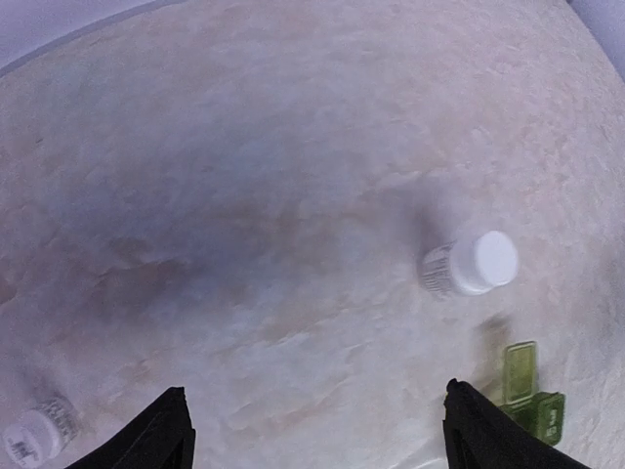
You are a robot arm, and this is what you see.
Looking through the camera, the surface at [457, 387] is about 86 millimeters away.
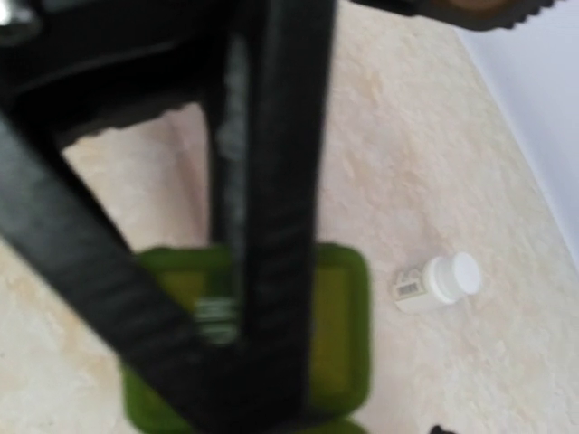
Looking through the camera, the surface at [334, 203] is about 330 millimeters away.
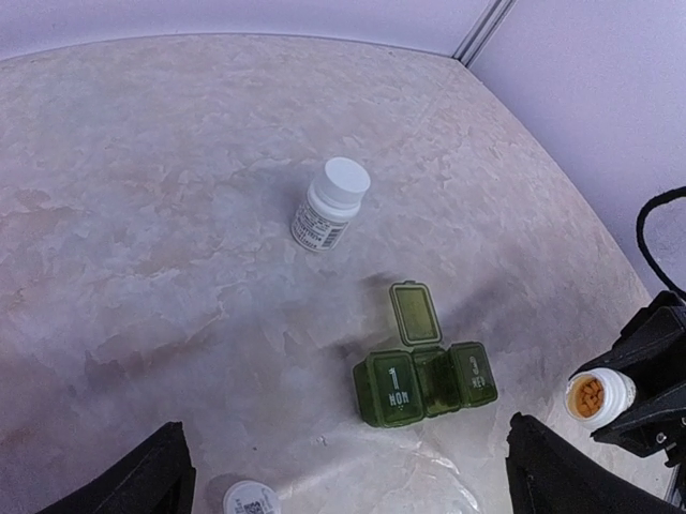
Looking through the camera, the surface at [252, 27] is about 420 millimeters away.
